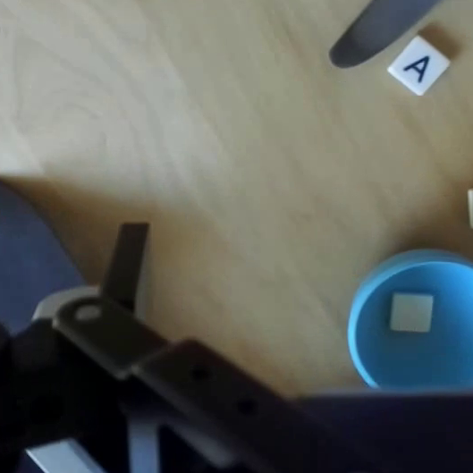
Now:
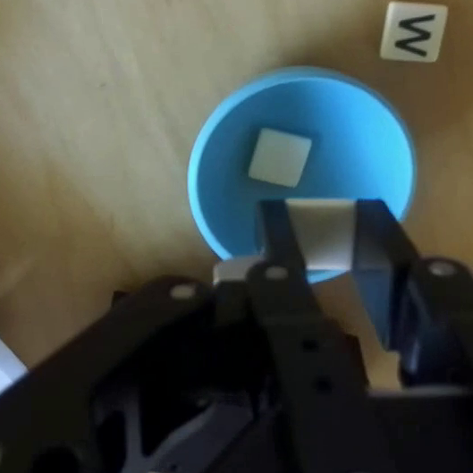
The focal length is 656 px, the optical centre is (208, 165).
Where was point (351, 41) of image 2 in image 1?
[446, 219]
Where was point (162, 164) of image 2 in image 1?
[323, 329]
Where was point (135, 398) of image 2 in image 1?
on the gripper
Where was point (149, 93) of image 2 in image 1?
[305, 281]
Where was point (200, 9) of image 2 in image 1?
[332, 219]
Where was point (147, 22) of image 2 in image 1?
[296, 234]
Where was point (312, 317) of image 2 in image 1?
on the gripper
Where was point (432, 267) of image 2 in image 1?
on the gripper
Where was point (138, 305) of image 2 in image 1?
on the gripper
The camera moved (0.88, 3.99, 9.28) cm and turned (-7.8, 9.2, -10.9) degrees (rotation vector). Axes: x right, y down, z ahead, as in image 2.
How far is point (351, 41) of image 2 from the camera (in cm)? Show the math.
Match in image 1: (446, 219)
Lens distortion: small
Without the rotation = (446, 219) rotated by (7.8, -9.2, 10.9) degrees = (327, 162)
Parallax in y = 162 − 41 = 121 px
Pixels from centre = 162 − 165 = -3 px
Depth = (focal length × move down − pixels from centre × move ahead) / parallax = (656 × 3.99 − (-3) × 9.28) / 121 = (2617.44 − (-27.84)) / 121 = 2645.28 / 121 = 21.9 cm
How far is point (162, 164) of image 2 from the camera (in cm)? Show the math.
Match in image 1: (323, 329)
Lens distortion: small
Without the rotation = (323, 329) rotated by (7.8, -9.2, 10.9) degrees = (192, 244)
Parallax in y = 244 − 164 = 80 px
Pixels from centre = 244 − 165 = 79 px
Depth = (focal length × move down − pixels from centre × move ahead) / parallax = (656 × 3.99 − 79 × 9.28) / 80 = (2617.44 − 733.12) / 80 = 1884.32 / 80 = 23.6 cm
